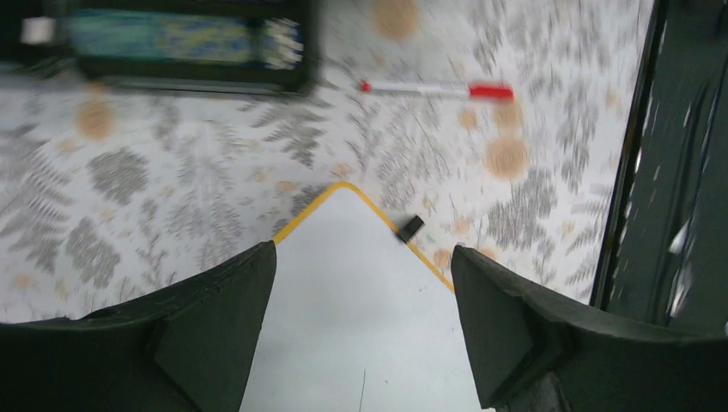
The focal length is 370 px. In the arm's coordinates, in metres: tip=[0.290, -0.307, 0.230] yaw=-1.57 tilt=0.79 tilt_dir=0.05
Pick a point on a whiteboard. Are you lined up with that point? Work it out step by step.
Whiteboard: pixel (360, 351)
Spot straight below the gripper: (372, 212)
Offset right in the image ≈ -0.006 m
Offset up in the image ≈ -0.093 m
Image right, in the arm's axes = (cos(yaw), sin(yaw)) = (cos(-1.57), sin(-1.57)) = (0.001, -1.000)
Image up, in the arm's axes = (-sin(yaw), cos(yaw)) = (1.000, 0.001)
Move = offset right · image right + offset up · image up = -0.006 · (0.001, -1.000) + (-0.093) · (1.000, 0.001) = (-0.093, 0.006) m
New position = tip + move = (0.290, -0.307) + (-0.093, 0.006) = (0.197, -0.301) m
Length of the move = √((-0.093)² + 0.006²) = 0.093 m
Lined up (within 0.02 m)? 0.093 ≥ 0.02, so no
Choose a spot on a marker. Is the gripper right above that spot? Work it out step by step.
Marker: pixel (476, 90)
Spot straight below the gripper: (372, 212)
Offset right in the image ≈ 0.097 m
Offset up in the image ≈ 0.115 m
Image right, in the arm's axes = (cos(yaw), sin(yaw)) = (cos(-1.57), sin(-1.57)) = (0.001, -1.000)
Image up, in the arm's axes = (-sin(yaw), cos(yaw)) = (1.000, 0.001)
Move = offset right · image right + offset up · image up = 0.097 · (0.001, -1.000) + 0.115 · (1.000, 0.001) = (0.115, -0.097) m
New position = tip + move = (0.290, -0.307) + (0.115, -0.097) = (0.405, -0.404) m
Length of the move = √(0.115² + (-0.097)²) = 0.150 m
Lined up (within 0.02 m)? 0.150 ≥ 0.02, so no
